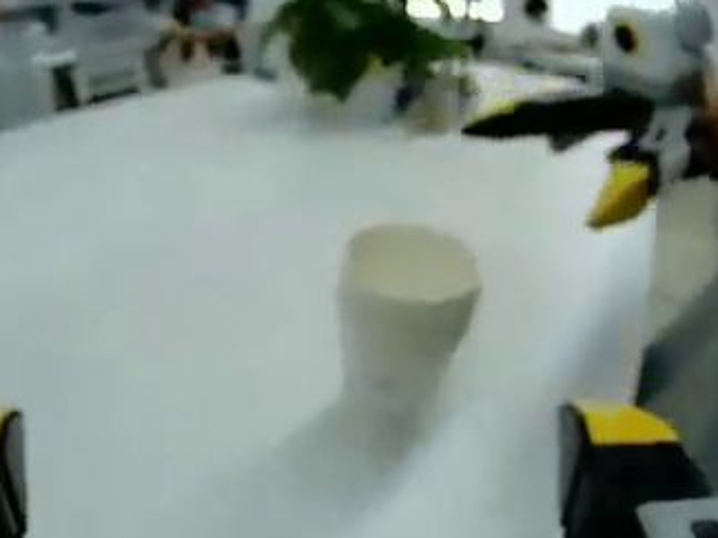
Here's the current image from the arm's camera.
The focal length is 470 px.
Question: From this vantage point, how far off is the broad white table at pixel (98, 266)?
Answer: 40.5 centimetres

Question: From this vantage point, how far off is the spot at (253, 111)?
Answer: 94.4 centimetres

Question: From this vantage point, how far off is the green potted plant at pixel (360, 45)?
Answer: 75.6 centimetres

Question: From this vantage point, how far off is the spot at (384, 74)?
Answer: 82.8 centimetres

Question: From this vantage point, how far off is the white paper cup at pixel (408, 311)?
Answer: 20.6 centimetres

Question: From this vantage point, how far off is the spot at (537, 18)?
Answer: 355.8 centimetres

